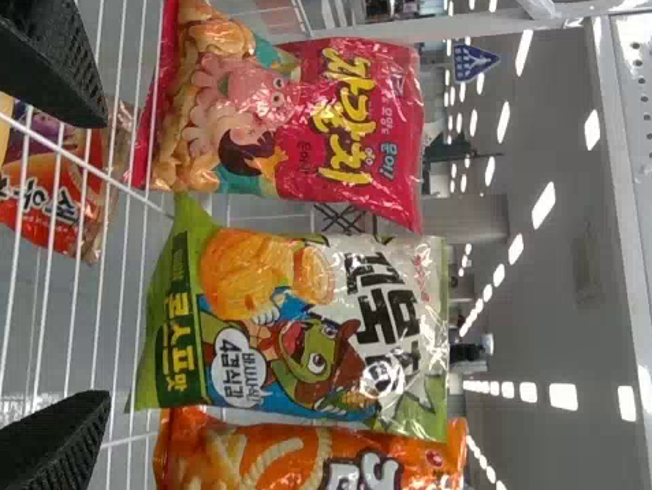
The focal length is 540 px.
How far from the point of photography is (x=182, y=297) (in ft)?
1.20

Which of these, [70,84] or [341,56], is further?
[341,56]

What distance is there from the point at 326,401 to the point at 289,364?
0.04 metres

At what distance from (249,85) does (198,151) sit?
2.42 inches

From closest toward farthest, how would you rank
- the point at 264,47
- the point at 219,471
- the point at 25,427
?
1. the point at 25,427
2. the point at 219,471
3. the point at 264,47

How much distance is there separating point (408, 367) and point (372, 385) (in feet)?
0.11

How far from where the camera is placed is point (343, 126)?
0.43 m

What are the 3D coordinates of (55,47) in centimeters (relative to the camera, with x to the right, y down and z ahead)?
(-6.4, -4.7, 12.7)

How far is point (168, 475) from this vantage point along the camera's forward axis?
0.36 m

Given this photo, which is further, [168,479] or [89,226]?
[89,226]

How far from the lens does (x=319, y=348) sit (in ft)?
1.23

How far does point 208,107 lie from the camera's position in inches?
15.29

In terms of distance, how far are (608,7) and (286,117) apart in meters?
0.29

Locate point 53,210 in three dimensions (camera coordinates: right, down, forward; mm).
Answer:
(-245, -32, 483)

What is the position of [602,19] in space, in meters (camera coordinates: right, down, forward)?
(0.231, -0.189, 0.453)

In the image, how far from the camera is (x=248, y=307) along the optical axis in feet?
1.22

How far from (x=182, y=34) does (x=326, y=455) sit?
0.33m

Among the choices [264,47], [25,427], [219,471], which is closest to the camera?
[25,427]

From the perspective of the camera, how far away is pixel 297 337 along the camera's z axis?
0.37 meters

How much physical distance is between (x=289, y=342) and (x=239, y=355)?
3.5cm

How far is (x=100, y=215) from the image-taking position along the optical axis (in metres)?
0.52

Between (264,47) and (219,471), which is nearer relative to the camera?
(219,471)

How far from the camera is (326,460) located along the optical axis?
1.202 ft
